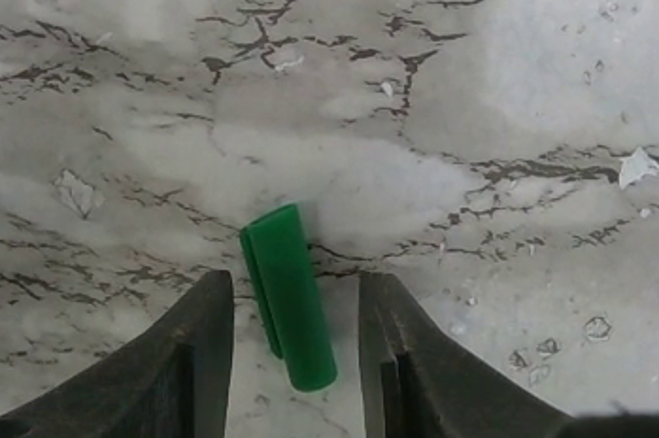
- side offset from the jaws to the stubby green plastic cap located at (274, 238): Left: 0.005 m
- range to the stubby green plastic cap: 0.158 m
